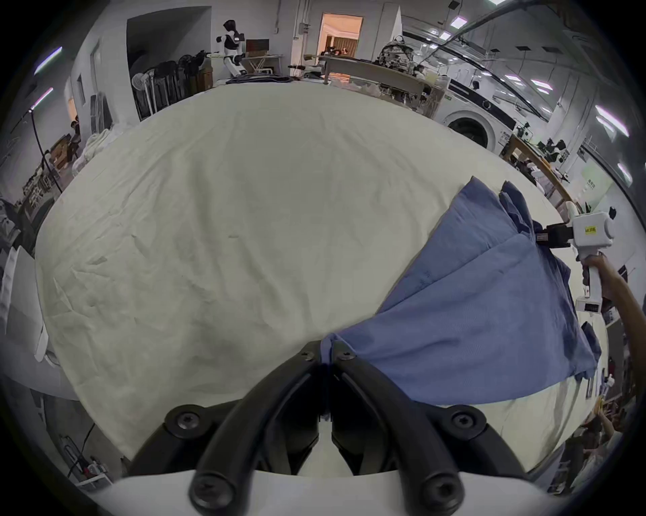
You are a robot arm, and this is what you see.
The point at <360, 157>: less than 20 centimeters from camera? no
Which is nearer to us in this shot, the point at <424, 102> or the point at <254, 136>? point at <254, 136>
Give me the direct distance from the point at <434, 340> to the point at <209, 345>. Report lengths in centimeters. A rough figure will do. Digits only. 19
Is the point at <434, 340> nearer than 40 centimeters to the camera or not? yes
